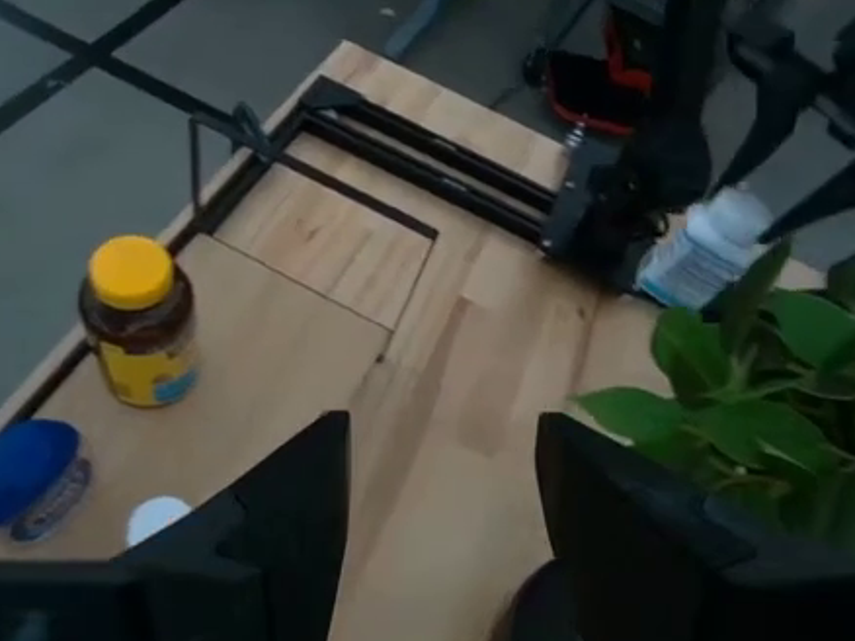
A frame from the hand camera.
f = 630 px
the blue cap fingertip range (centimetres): 33
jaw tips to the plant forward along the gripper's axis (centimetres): 7
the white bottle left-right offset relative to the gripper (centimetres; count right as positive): +19
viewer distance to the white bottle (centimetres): 42
